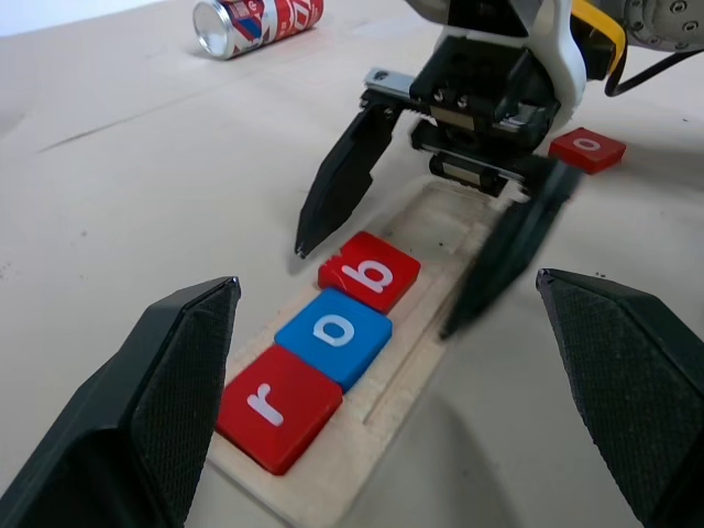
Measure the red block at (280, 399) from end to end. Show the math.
Physical size ≈ 3.1 cm
Endpoints: (242, 449), (307, 365)
Size in the image = √((307 - 242)² + (449 - 365)²) = 106 px
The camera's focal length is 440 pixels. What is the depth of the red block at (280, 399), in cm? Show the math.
Depth = focal length · physical size / size in the image = 440 · 3.1 / 106 = 12.9 cm
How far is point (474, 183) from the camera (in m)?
0.19
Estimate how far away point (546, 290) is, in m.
0.10
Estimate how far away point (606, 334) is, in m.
0.08
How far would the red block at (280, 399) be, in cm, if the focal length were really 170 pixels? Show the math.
Depth = focal length · physical size / size in the image = 170 · 3.1 / 106 = 5.0 cm
